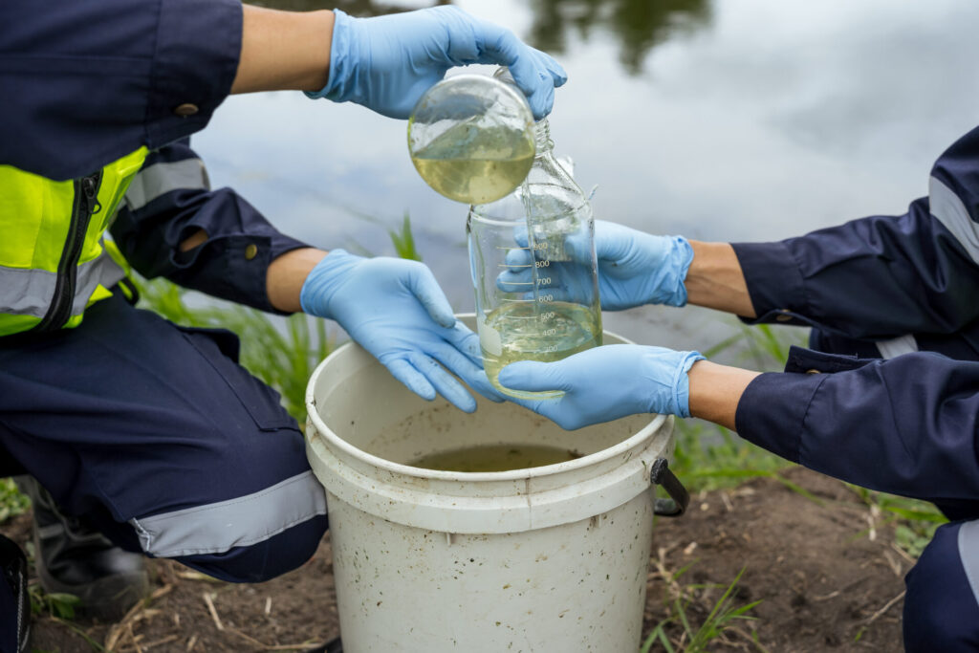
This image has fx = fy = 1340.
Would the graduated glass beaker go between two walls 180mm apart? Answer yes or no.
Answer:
Yes
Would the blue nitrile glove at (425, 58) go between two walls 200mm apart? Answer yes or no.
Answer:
Yes
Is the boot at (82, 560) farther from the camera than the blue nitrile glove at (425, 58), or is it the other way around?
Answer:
The farther one is the boot.
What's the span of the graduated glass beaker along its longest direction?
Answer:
My estimate is 235mm.
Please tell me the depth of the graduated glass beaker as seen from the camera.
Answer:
The depth is 1105mm.
